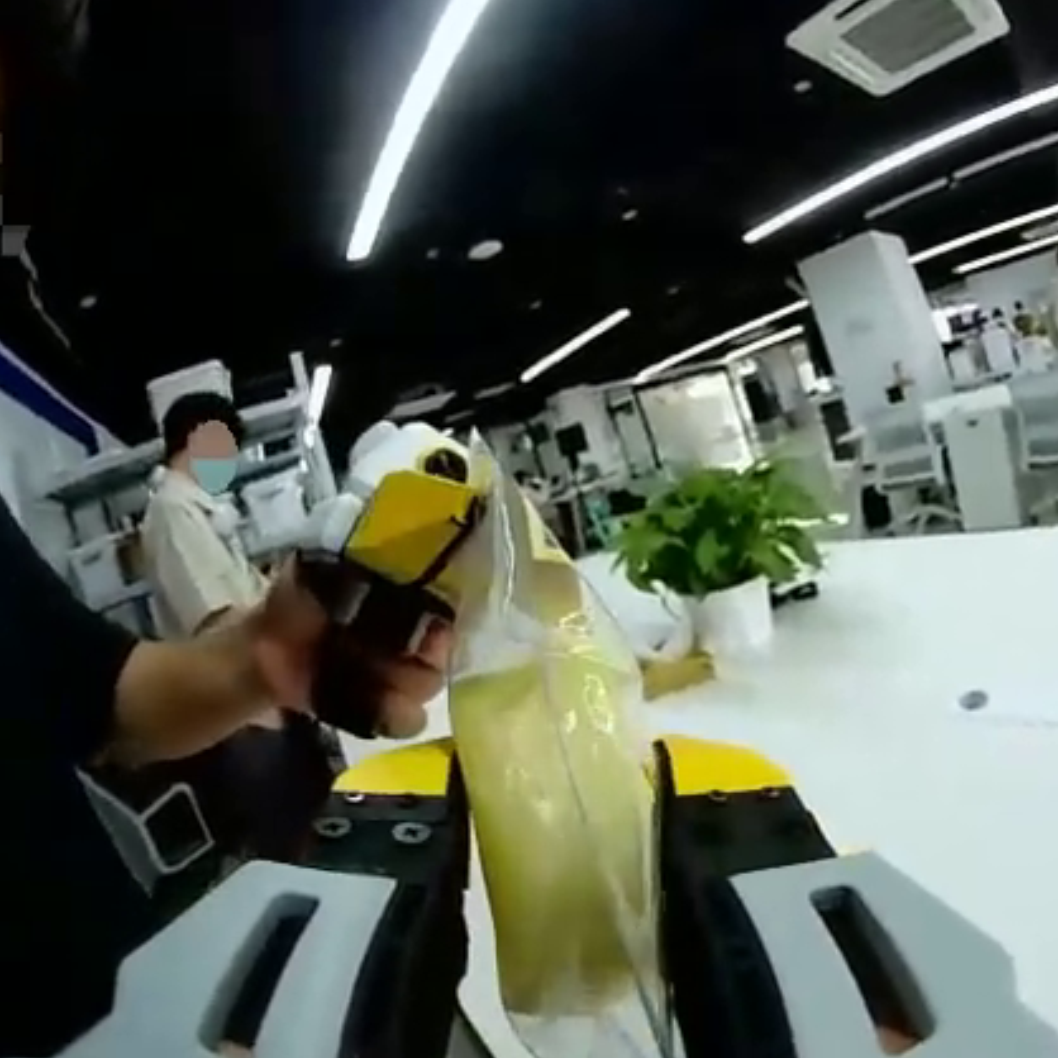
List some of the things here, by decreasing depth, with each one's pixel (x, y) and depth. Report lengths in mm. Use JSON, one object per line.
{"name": "black monitor", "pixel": [570, 439], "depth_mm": 5618}
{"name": "white office chair", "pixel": [902, 454], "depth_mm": 2830}
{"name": "green potted plant", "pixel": [717, 540], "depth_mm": 784}

